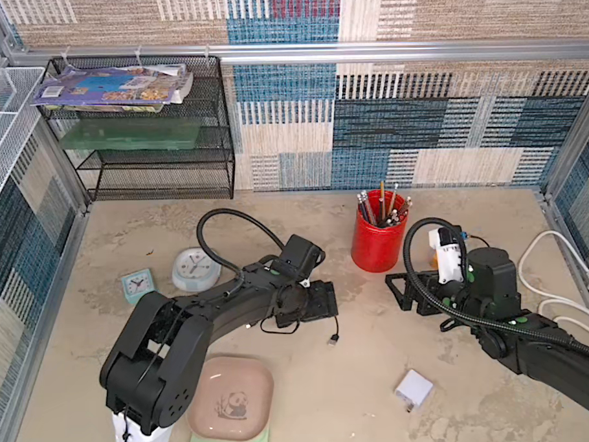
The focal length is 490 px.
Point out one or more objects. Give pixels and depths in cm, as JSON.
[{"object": "colourful magazine on shelf", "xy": [116, 85], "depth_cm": 84.3}, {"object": "pencils in red cup", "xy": [382, 213], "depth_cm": 103.6}, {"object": "green folder on shelf", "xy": [85, 133], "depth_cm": 101.5}, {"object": "black wire mesh shelf", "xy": [185, 146], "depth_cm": 96.2}]
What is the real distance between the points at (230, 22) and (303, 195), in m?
0.464
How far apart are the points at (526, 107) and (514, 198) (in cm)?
23.6
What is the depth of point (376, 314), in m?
1.017
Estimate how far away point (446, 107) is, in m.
1.099
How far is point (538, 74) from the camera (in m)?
1.034
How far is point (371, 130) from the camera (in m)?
1.138
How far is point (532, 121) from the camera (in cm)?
112.6
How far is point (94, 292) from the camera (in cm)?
105.3
